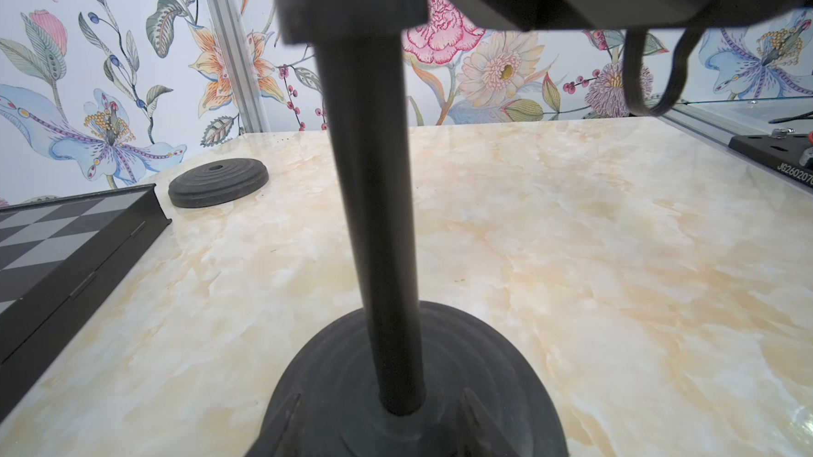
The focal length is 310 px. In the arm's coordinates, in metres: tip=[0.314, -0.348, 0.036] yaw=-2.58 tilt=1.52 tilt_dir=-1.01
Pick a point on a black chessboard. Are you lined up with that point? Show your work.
Black chessboard: at (39, 260)
Spot straight below the gripper: (382, 409)
Error right in the image ~ -0.214 m
Error up in the image ~ 0.103 m
Image right, in the arm's axes = (cos(yaw), sin(yaw)) = (cos(-2.58), sin(-2.58)) = (-0.846, -0.533)
Image up, in the arm's axes = (-sin(yaw), cos(yaw)) = (0.533, -0.846)
Move = error right * image right + error up * image up = -0.214 * (-0.846, -0.533) + 0.103 * (0.533, -0.846) = (0.236, 0.027) m
Goal = tip + move = (0.314, -0.348) + (0.236, 0.027) = (0.550, -0.321) m
Distance to move = sqrt(0.236**2 + 0.027**2) = 0.238 m
Lined up (within 0.02 m)? 0.238 >= 0.02, so no
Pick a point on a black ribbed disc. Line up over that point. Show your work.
Black ribbed disc: at (219, 181)
Spot straight below the gripper: (382, 409)
Error right in the image ~ -0.182 m
Error up in the image ~ 0.269 m
Image right, in the arm's axes = (cos(yaw), sin(yaw)) = (cos(-2.58), sin(-2.58)) = (-0.846, -0.533)
Image up, in the arm's axes = (-sin(yaw), cos(yaw)) = (0.533, -0.846)
Move = error right * image right + error up * image up = -0.182 * (-0.846, -0.533) + 0.269 * (0.533, -0.846) = (0.297, -0.131) m
Goal = tip + move = (0.314, -0.348) + (0.297, -0.131) = (0.611, -0.479) m
Distance to move = sqrt(0.297**2 + (-0.131)**2) = 0.325 m
Lined up before the move (within 0.02 m)? 0.325 >= 0.02, so no
